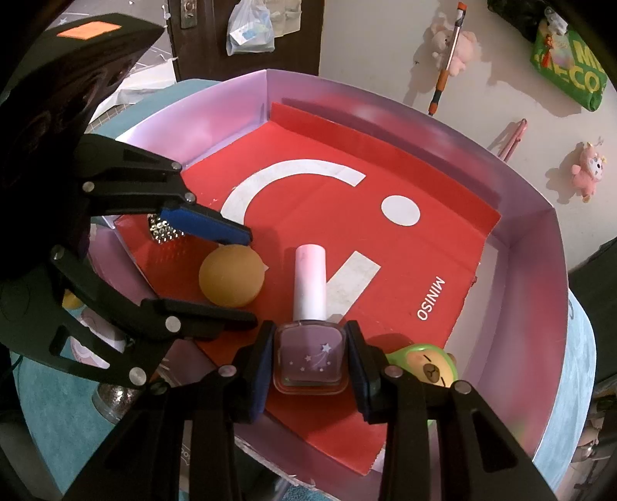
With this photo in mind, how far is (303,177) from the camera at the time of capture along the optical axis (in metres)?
0.188

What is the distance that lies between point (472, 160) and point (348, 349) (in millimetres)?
170

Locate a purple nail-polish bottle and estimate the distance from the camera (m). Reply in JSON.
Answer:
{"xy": [310, 356], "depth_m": 0.100}

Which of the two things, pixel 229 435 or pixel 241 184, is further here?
pixel 241 184

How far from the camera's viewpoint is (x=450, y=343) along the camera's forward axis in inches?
4.98

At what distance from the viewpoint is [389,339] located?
0.413 ft

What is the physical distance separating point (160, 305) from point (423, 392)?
0.106 meters

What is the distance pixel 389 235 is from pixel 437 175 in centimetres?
7.1

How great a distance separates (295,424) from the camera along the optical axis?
100 millimetres

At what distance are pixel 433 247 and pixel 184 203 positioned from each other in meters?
0.167

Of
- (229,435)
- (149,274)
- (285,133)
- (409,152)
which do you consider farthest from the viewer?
(285,133)

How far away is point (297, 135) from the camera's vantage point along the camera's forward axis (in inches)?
8.60

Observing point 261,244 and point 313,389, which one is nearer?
point 313,389

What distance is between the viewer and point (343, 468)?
86 millimetres

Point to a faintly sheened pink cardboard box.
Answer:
(531,278)

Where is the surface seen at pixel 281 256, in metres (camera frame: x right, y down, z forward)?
(-0.018, -0.007, 0.152)

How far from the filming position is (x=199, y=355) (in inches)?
4.63

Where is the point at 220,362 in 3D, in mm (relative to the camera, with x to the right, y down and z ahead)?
(-48, 51, 115)

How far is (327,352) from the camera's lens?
0.331 feet
